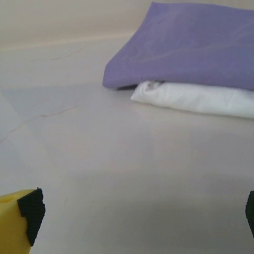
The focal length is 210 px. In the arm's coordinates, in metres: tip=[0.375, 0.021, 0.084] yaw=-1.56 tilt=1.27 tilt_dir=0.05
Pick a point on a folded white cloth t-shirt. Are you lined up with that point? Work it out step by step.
Folded white cloth t-shirt: at (211, 100)
Spot straight below the gripper: (158, 248)
Gap right in the image ≈ 0.063 m
Gap up in the image ≈ 0.132 m
Image right, in the arm's axes = (cos(yaw), sin(yaw)) = (cos(-1.56), sin(-1.56)) = (0.011, -1.000)
Image up, in the arm's axes = (-sin(yaw), cos(yaw)) = (1.000, 0.011)
Move = gap right · image right + gap up · image up = 0.063 · (0.011, -1.000) + 0.132 · (1.000, 0.011) = (0.133, -0.062) m
New position = tip + move = (0.375, 0.021) + (0.133, -0.062) = (0.508, -0.041) m
Length of the move = √(0.133² + (-0.062)²) = 0.147 m
Lined up (within 0.02 m)? 0.147 ≥ 0.02, so no
